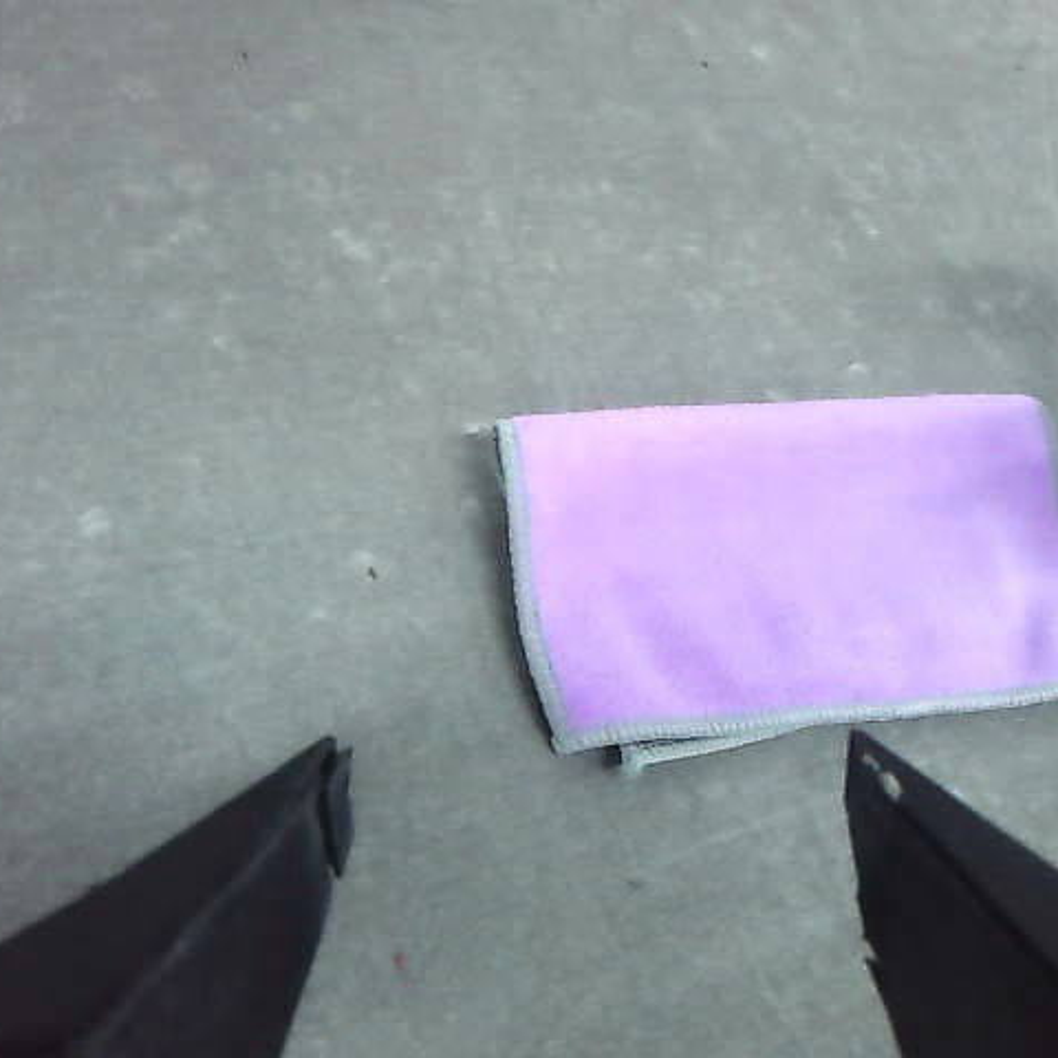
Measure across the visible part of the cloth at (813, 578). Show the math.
Physical size: about 12.2 cm
Opposite edges: (786, 404), (836, 722)
Size in the image = sqrt((836 - 786)^2 + (722 - 404)^2) = 322 px
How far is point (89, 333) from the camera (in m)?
0.33
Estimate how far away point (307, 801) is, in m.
0.11
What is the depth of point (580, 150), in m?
0.45
